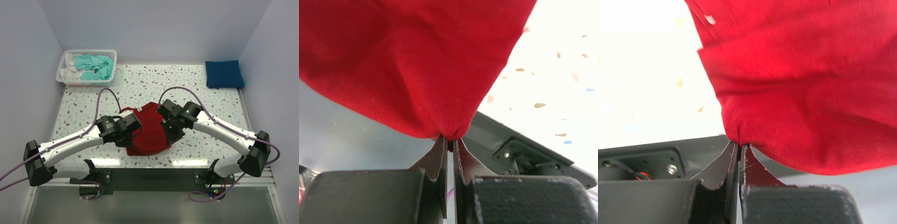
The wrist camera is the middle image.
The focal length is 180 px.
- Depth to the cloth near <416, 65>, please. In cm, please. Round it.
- Approx. 20 cm.
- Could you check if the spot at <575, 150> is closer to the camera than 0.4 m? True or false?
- True.
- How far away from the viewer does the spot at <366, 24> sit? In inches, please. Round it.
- Approx. 8 in.
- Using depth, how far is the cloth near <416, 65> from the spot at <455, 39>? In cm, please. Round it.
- Approx. 6 cm.
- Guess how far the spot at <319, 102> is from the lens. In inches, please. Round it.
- Approx. 15 in.
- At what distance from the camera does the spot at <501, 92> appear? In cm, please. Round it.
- Approx. 28 cm.
